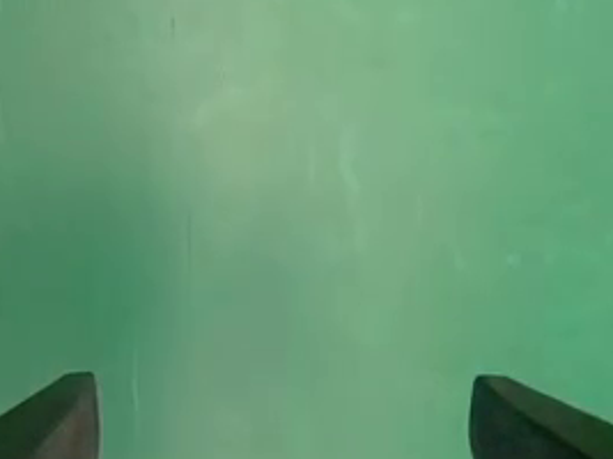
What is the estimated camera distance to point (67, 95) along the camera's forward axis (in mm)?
213

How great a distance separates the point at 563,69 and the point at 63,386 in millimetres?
204

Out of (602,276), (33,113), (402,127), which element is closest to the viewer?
(33,113)

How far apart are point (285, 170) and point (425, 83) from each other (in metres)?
0.052

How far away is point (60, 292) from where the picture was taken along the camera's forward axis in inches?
8.45

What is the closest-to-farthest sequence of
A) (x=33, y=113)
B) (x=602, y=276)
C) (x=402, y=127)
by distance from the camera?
(x=33, y=113), (x=402, y=127), (x=602, y=276)

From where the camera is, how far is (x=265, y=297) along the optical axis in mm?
230

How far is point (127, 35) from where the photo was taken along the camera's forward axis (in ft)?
0.709

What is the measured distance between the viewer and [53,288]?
0.702 ft

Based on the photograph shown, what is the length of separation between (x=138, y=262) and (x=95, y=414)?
0.121m

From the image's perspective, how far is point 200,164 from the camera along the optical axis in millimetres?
223

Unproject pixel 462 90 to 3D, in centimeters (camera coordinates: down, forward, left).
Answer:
(-4.3, 24.3, -4.7)

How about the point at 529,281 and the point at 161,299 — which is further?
the point at 529,281

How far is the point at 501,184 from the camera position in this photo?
0.248 meters

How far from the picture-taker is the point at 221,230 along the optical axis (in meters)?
0.226

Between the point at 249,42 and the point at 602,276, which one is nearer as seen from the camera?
the point at 249,42

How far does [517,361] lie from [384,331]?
48mm

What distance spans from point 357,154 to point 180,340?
7.9 cm

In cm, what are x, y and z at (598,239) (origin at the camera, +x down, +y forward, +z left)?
(0.4, 25.8, -9.4)

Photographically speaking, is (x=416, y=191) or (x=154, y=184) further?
(x=416, y=191)

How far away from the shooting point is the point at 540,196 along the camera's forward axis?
0.826ft

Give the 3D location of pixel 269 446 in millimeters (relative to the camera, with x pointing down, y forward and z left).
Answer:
(69, 233, 12)

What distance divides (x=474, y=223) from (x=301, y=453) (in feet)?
0.301
